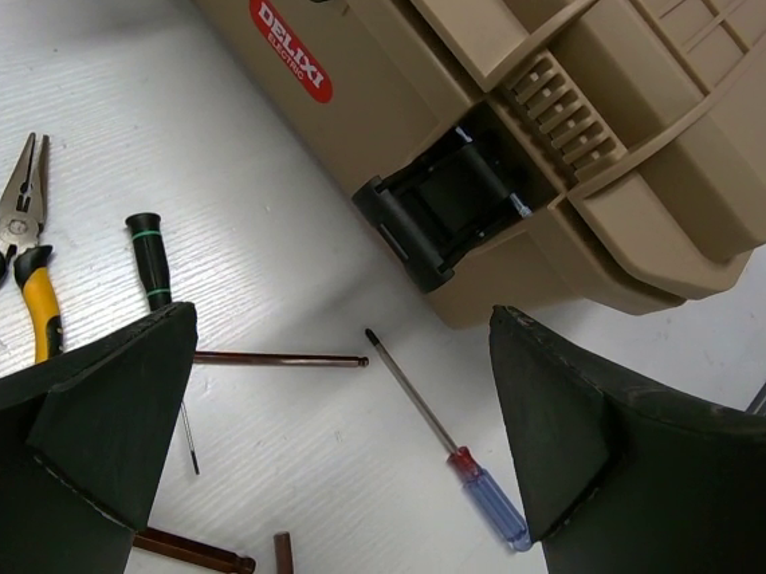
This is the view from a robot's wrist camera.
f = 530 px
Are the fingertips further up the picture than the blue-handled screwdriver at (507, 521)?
Yes
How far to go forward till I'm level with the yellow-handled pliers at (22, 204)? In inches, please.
4.7 in
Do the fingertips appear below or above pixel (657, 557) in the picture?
Above
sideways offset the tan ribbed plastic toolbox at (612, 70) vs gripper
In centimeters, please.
Right 9.7 cm
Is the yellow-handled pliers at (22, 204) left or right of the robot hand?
Left
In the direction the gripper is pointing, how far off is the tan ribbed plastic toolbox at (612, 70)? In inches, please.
3.7 in
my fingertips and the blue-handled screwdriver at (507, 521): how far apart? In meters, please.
0.259 m
